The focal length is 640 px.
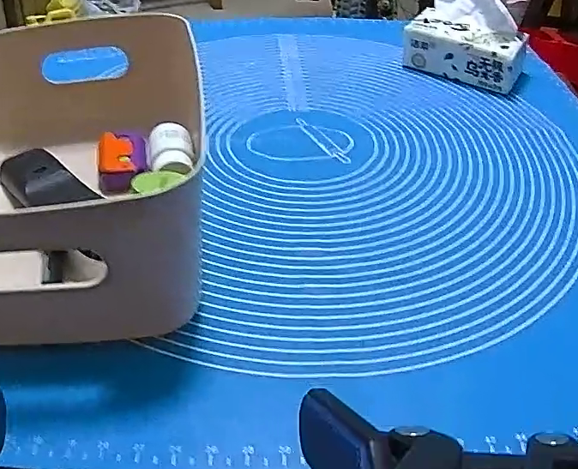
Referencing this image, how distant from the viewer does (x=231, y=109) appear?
65.6 centimetres

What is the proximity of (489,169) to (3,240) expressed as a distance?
431mm

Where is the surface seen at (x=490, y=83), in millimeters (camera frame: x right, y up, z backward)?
(235, 169, -697)

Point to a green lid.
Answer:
[160, 180]

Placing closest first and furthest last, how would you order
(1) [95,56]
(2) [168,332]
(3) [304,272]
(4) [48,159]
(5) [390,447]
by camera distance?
1. (5) [390,447]
2. (2) [168,332]
3. (3) [304,272]
4. (4) [48,159]
5. (1) [95,56]

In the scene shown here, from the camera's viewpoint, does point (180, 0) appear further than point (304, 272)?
Yes

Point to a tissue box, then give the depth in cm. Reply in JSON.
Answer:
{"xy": [469, 50], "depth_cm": 68.9}

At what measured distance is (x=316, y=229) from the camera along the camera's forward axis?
0.50 metres

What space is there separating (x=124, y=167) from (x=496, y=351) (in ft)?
1.07

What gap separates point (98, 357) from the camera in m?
0.39

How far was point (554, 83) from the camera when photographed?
2.423 feet

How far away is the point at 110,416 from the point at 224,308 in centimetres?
11.1

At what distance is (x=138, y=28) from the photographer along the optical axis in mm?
551

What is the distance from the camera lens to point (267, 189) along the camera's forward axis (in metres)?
0.54

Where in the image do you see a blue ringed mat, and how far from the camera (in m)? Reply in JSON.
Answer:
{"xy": [413, 234], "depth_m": 0.494}

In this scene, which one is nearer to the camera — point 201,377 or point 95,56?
point 201,377

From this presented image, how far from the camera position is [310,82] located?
0.71 metres

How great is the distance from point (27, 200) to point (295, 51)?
424 mm

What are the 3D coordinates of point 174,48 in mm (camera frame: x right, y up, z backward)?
(-98, 167, -549)

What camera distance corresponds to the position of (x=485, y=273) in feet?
1.51
